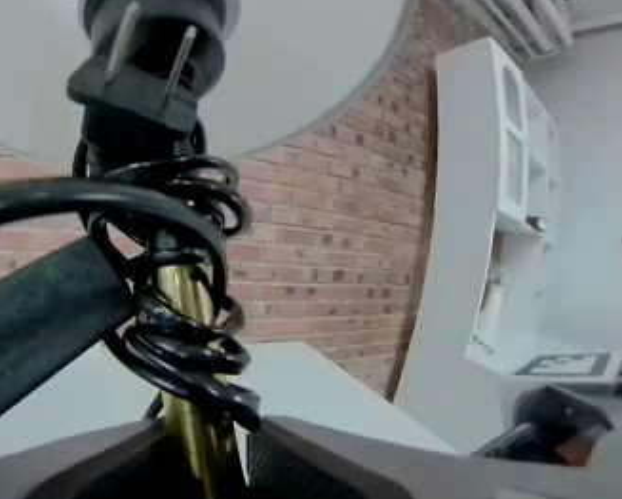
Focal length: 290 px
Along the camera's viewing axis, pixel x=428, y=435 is 56.4 centimeters out.
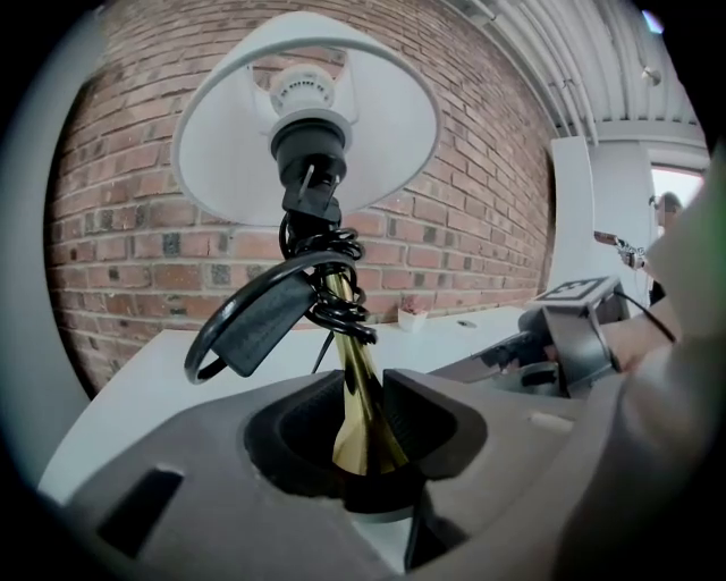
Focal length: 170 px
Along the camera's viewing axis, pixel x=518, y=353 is 9.2 centimeters out.
